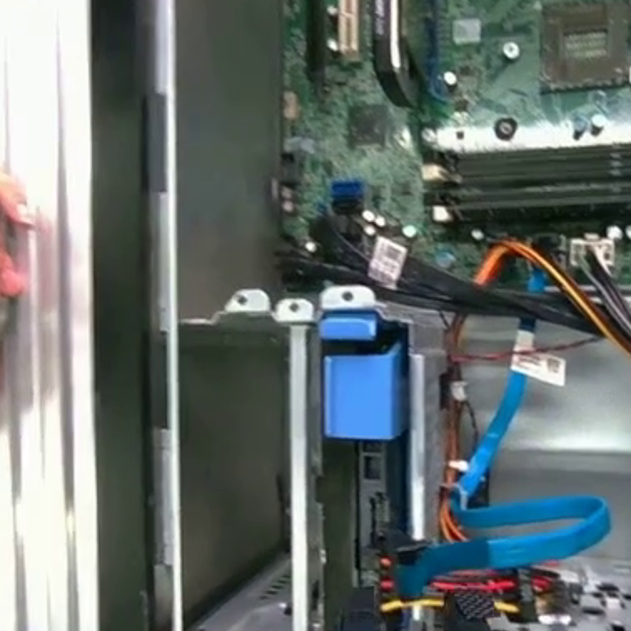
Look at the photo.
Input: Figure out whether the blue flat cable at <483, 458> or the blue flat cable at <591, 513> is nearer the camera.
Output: blue flat cable at <591, 513>
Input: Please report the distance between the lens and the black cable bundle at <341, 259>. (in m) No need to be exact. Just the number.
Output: 0.30
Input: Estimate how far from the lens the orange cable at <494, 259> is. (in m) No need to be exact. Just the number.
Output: 0.30
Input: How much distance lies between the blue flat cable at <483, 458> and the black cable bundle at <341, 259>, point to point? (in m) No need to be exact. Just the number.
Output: 0.11
